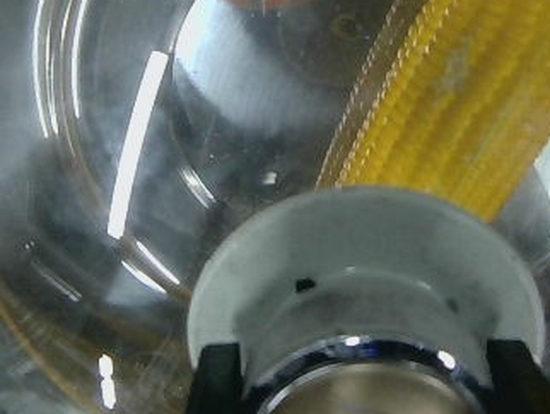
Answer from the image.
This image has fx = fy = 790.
Which way is the lid at (123, 5) from the fingertips, left or right, and how far? Roughly is fine.
left: 7 cm
Move the end effector until it points at the corn at (473, 74) — how far in each direction, sideways and vertical? Roughly is fine.
right: 3 cm, up: 6 cm
Tell me how much farther the gripper must advance to line up with the corn at (473, 74). Roughly is fine.
around 7 cm
how far till the fingertips are even with the lid at (123, 5)
Roughly is fine.
around 11 cm
In the eye-in-hand camera, how far vertically is the lid at (123, 5) from the gripper's approach line? Roughly is fine.
up: 8 cm
